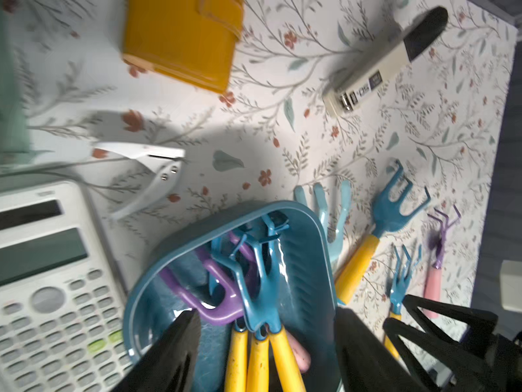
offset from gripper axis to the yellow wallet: 0.058 m left; 0.113 m up
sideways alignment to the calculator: 0.152 m left
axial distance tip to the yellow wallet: 0.127 m
